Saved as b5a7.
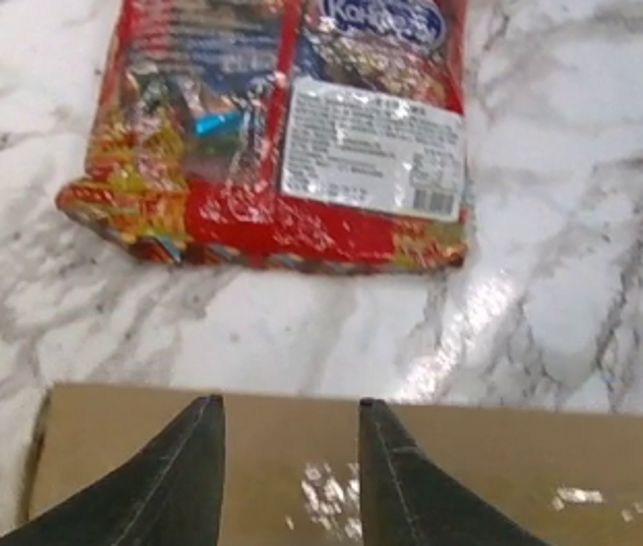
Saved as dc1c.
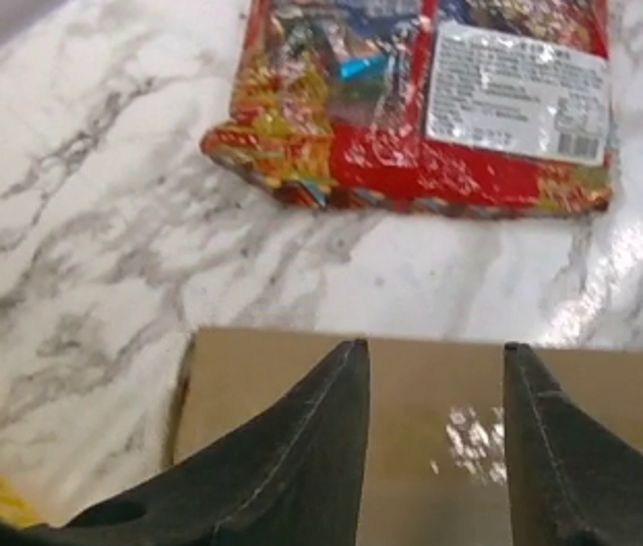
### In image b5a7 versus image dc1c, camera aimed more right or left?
Right.

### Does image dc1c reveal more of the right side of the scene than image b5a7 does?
No.

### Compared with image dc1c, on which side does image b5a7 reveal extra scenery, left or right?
Right.

